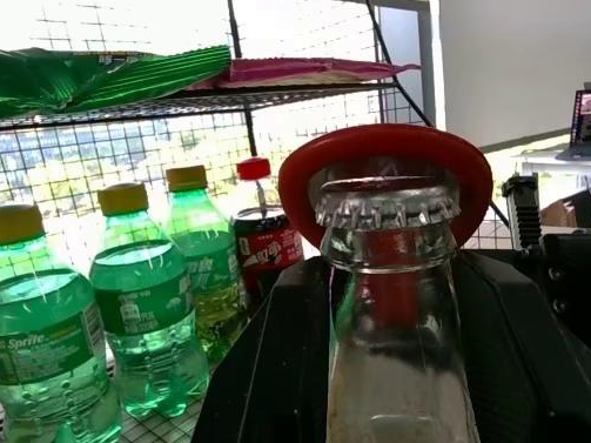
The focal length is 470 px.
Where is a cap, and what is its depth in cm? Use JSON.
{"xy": [9, 223], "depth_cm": 24.6}
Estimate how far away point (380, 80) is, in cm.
33.1
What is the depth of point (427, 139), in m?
0.089
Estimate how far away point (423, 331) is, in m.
0.090
